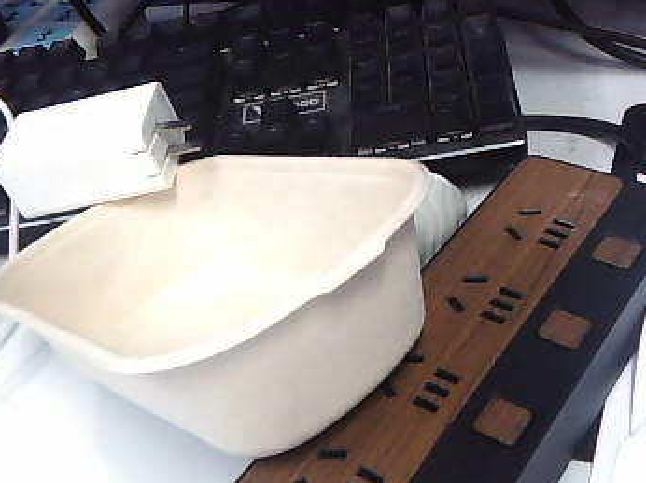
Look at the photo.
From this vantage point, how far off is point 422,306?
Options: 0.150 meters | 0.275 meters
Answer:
0.275 meters
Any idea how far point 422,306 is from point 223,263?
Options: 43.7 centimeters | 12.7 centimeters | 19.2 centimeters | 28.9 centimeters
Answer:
12.7 centimeters
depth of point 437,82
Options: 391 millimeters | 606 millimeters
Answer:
391 millimeters
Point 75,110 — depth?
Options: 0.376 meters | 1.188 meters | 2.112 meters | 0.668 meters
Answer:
0.376 meters
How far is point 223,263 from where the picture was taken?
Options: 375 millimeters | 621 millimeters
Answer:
375 millimeters
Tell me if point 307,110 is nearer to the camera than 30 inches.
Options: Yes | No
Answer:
Yes
